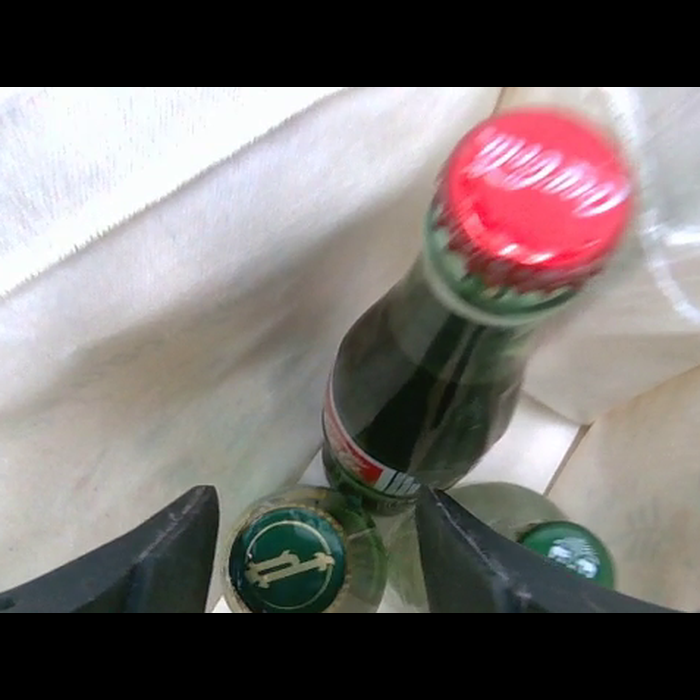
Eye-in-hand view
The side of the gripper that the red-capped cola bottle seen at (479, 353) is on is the right.
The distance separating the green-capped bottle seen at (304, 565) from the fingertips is 0.027 m.
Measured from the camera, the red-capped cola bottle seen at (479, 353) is 0.119 m away.
